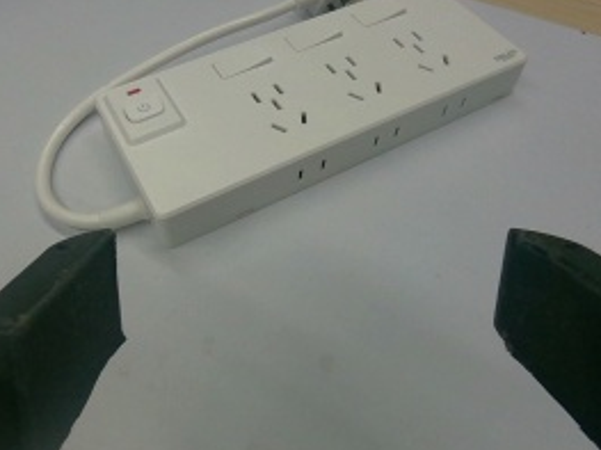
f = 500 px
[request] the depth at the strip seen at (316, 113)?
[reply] Roughly 240 millimetres.
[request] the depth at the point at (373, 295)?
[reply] Roughly 216 millimetres.
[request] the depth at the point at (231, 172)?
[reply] Roughly 216 millimetres.
